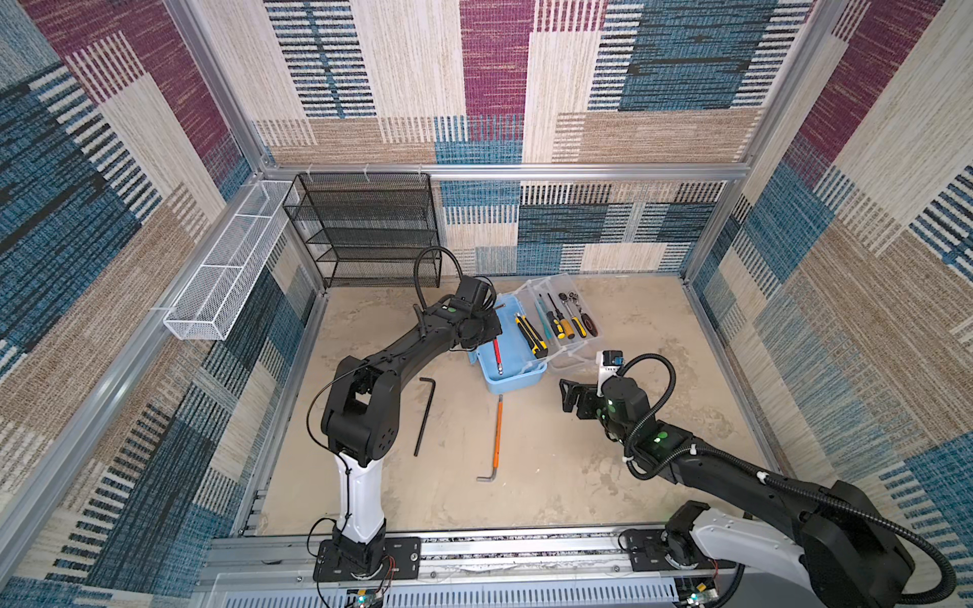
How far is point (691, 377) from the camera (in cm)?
100.5
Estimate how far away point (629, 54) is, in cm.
78.4
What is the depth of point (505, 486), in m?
0.837
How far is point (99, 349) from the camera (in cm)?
55.9
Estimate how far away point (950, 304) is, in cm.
55.3
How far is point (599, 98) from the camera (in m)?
0.848
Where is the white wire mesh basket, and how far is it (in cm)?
(212, 299), 72.7 cm
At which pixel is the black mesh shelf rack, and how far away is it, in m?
(361, 229), 1.126 m
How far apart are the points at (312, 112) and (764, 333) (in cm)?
118.0
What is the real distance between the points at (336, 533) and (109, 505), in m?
0.327
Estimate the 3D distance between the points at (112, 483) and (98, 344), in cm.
21.1
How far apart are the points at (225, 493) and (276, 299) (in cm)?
47.2
